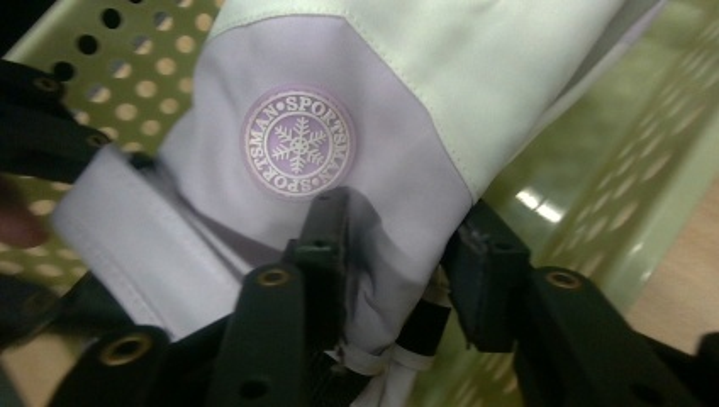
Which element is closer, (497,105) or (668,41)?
(497,105)

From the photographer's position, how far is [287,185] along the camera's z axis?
9.5 cm

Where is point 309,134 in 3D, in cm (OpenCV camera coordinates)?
(-1.3, -1.7, 9.4)

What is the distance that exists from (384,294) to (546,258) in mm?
85

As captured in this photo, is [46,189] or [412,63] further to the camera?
[46,189]

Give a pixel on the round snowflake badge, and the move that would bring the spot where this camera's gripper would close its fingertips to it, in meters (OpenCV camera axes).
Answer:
[299, 144], offset (-0.024, -0.021, -0.018)

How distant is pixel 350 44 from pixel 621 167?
0.10 metres

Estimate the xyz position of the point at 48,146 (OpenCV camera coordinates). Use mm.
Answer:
(-93, -17, 110)

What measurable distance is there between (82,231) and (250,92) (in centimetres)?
5.5

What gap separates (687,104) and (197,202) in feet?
0.44

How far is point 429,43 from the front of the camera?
85mm

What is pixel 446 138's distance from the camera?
0.08 m

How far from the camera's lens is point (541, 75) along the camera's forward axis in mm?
81

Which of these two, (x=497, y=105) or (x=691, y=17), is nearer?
(x=497, y=105)

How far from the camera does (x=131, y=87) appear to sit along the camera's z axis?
177 mm

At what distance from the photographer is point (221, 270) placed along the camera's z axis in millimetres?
87

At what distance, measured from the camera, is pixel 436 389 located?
0.14m

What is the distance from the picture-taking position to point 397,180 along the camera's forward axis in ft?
0.28
